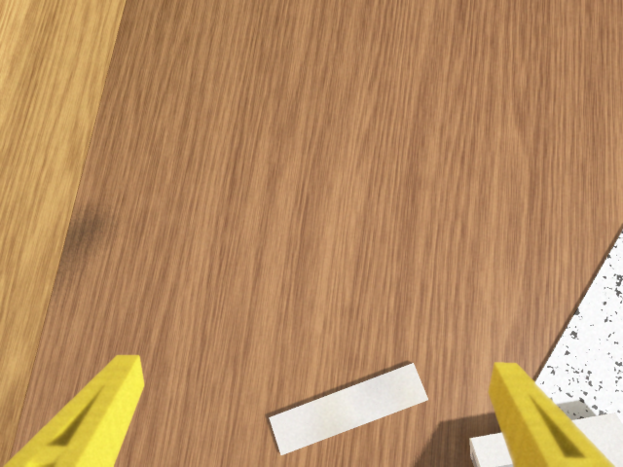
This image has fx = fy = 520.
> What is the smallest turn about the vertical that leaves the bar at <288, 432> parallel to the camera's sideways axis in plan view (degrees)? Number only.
20
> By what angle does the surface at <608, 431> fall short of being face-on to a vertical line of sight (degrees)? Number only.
38
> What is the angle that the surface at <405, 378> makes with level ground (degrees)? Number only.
0
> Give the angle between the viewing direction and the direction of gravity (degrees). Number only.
16
